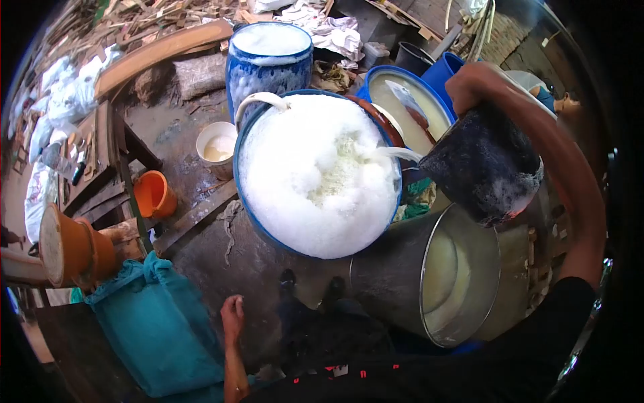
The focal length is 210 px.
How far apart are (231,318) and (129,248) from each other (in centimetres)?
55.7

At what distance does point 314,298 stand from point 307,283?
0.127 metres

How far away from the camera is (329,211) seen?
1.819 ft

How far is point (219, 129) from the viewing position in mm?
1276

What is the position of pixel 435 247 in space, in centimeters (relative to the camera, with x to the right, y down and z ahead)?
(76.1, 27.5, 103.9)

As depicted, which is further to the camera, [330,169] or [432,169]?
[330,169]

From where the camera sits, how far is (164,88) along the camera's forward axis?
4.950ft

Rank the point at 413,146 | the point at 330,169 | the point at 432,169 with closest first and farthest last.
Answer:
1. the point at 432,169
2. the point at 330,169
3. the point at 413,146

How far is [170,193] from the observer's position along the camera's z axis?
3.885 ft

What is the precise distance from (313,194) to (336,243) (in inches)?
5.84

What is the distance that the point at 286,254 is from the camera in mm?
1411

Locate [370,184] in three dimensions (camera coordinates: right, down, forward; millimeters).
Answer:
(190, -53, 615)

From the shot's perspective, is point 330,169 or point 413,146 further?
point 413,146

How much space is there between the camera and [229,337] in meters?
0.455

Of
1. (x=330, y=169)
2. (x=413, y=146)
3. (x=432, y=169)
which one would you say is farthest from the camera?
(x=413, y=146)

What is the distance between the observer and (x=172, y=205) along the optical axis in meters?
1.229

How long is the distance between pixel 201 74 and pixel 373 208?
1.917m

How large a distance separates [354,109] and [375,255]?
2.702 feet

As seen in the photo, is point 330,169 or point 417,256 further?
point 417,256

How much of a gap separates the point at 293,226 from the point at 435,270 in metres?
0.956

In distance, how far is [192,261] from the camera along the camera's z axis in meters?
1.198

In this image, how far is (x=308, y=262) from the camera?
1.441 m

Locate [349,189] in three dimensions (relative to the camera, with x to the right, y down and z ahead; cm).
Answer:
(12.3, -3.5, 61.2)
